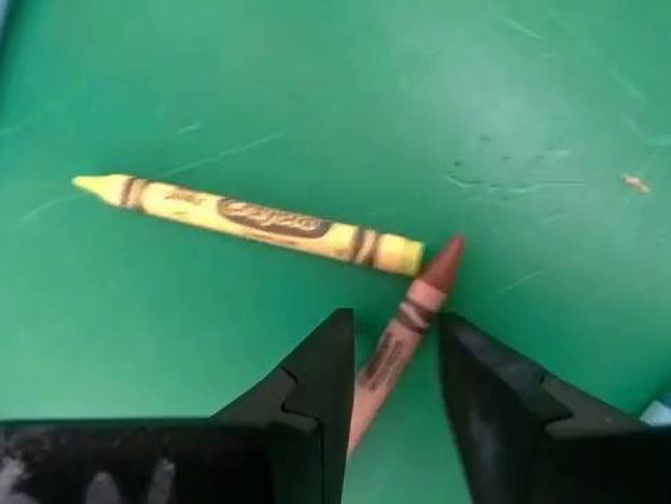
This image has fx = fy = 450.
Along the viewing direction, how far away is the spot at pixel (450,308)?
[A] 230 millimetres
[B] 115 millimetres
[B] 115 millimetres
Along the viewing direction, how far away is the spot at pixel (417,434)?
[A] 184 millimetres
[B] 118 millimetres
[B] 118 millimetres
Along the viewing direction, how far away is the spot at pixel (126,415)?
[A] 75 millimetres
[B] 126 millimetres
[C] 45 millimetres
[B] 126 millimetres
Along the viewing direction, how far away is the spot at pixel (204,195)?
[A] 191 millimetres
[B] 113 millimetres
[B] 113 millimetres
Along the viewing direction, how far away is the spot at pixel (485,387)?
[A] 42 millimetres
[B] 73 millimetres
[B] 73 millimetres
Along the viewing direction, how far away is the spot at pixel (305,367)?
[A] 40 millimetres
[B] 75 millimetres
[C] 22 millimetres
[B] 75 millimetres
